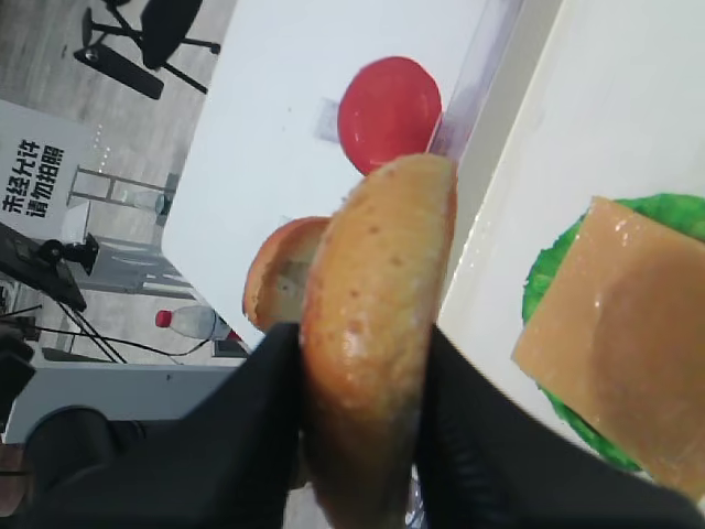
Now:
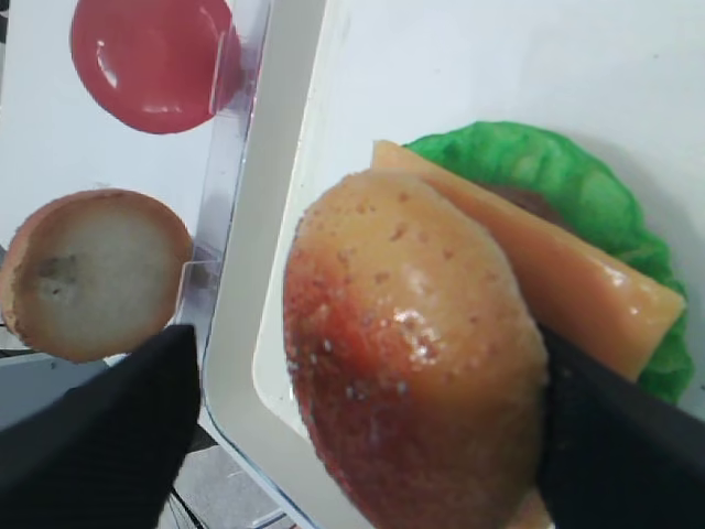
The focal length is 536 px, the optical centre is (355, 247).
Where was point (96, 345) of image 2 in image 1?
hidden
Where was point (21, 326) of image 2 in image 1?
[258, 310]
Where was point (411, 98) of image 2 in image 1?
[593, 173]
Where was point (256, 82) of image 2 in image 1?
[458, 151]
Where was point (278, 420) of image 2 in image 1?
hidden
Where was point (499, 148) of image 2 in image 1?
[681, 212]
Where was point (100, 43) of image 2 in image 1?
[356, 113]
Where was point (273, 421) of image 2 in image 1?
hidden
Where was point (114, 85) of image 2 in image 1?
[357, 142]
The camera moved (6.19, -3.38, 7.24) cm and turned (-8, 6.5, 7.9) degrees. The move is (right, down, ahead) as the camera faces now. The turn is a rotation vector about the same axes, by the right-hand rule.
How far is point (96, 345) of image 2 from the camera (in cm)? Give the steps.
Same point in image 1: hidden, so can't triangulate
Estimated depth: about 28.0 cm
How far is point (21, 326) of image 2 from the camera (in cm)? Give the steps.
Same point in image 1: (258, 310)
Lens distortion: small
Without the rotation = (258, 310) rotated by (8, -6.5, -7.9) degrees = (200, 253)
Disparity in x = 200 - 21 = 179 px
Pixels from centre = 200 - 355 = -155 px
Depth = (focal length * move right - pixels from centre * move ahead) / disparity = (536 * 6.19 - (-155) * 7.24) / 179 = (3317.84 - (-1122.2)) / 179 = 4440.04 / 179 = 24.8 cm
